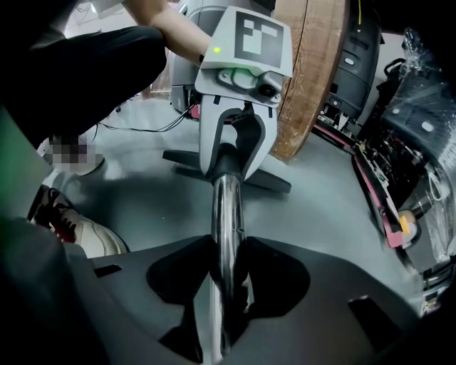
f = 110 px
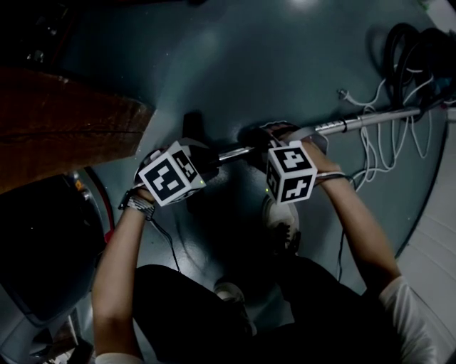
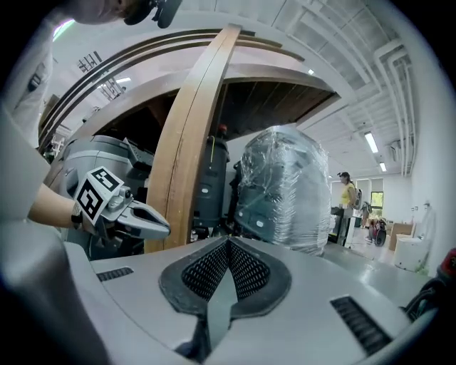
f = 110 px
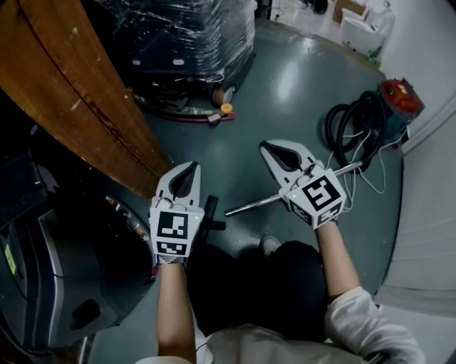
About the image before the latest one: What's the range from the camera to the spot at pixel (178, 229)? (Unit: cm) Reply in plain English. That's 31 centimetres.
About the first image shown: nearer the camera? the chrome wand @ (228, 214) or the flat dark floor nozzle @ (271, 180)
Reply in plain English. The chrome wand is the nearer one.
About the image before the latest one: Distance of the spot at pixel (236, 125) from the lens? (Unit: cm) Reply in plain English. The spot at pixel (236, 125) sits about 149 centimetres away.
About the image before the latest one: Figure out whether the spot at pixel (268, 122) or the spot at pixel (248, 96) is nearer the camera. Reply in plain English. Looks like the spot at pixel (248, 96).
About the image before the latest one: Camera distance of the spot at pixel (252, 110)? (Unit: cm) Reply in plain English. Approximately 120 centimetres.
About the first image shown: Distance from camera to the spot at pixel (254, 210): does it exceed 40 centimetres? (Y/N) N
